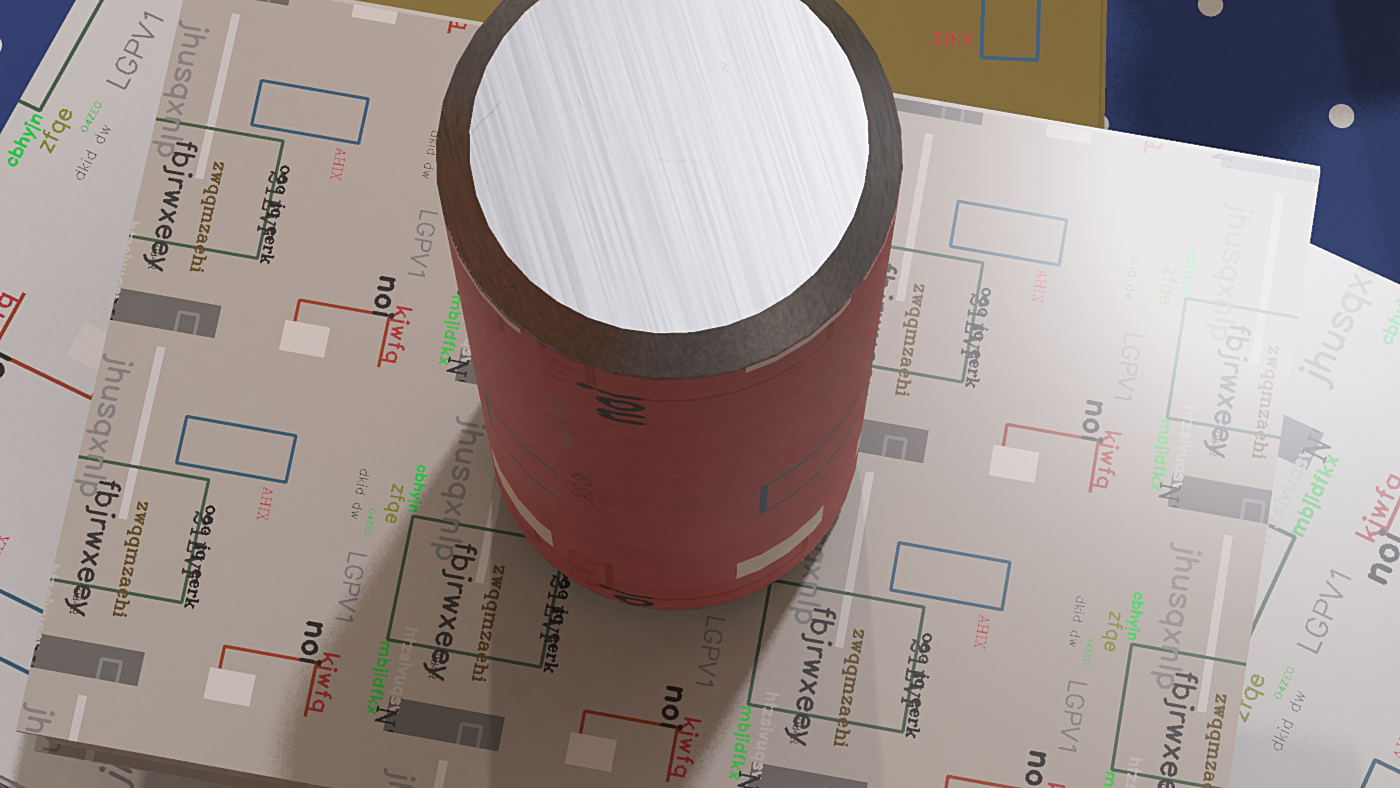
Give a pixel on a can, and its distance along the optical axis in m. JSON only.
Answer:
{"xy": [671, 278], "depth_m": 0.450}

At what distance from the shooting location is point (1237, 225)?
59.2cm

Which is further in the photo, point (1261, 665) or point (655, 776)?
point (1261, 665)

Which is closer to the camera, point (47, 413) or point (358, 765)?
point (358, 765)

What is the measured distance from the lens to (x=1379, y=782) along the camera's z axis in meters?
0.621

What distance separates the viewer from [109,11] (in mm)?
654

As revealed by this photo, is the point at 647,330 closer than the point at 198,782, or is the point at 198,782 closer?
the point at 647,330

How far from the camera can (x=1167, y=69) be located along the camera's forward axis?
0.667 meters

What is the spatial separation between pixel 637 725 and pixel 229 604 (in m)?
0.061

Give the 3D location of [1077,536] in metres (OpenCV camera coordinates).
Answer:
(0.054, 0.020, 0.579)

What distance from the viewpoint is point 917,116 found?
1.955 ft

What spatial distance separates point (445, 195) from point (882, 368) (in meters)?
0.143

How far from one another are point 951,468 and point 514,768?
0.250 ft

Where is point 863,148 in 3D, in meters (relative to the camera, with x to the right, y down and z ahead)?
(0.018, -0.028, 0.454)

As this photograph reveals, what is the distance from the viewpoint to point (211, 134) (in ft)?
1.952

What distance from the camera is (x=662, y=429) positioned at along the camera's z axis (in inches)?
18.62

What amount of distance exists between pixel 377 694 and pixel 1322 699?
15.1 cm

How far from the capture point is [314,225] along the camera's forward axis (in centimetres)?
59.1
